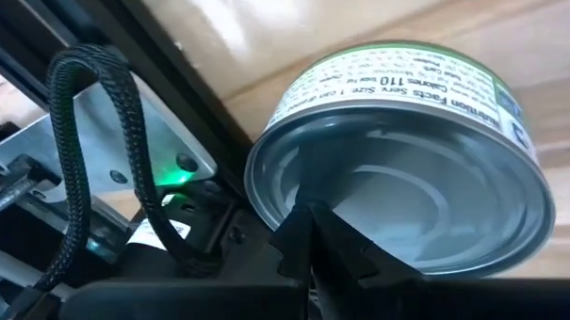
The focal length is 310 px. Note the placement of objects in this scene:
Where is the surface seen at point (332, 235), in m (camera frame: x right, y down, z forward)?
(0.012, 0.020, 0.078)

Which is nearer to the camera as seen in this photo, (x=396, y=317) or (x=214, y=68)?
(x=396, y=317)

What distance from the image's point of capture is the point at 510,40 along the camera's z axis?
7.5 cm

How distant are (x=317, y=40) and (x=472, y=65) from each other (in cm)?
4.3

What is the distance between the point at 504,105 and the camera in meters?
0.080

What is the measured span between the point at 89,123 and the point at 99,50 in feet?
0.135

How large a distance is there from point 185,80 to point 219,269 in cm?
7.3

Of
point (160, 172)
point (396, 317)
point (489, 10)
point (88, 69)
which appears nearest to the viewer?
point (396, 317)

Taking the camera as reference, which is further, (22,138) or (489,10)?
(22,138)

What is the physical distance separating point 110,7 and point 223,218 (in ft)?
0.277

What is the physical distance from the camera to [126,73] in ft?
0.333

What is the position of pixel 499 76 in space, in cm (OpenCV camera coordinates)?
(5.8, -2.3, 8.2)

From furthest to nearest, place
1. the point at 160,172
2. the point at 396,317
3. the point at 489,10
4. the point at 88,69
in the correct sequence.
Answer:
the point at 160,172 > the point at 88,69 > the point at 489,10 > the point at 396,317

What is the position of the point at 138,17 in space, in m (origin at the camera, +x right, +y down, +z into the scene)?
(-0.050, -0.048, 0.104)

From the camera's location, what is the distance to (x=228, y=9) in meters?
0.092

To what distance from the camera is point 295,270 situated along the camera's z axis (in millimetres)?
60

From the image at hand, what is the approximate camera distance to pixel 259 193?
115mm

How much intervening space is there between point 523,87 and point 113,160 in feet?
0.516

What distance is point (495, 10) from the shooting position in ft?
0.236

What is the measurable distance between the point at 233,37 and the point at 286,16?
2.0 centimetres

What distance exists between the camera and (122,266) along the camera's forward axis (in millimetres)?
117

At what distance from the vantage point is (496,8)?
0.235 ft
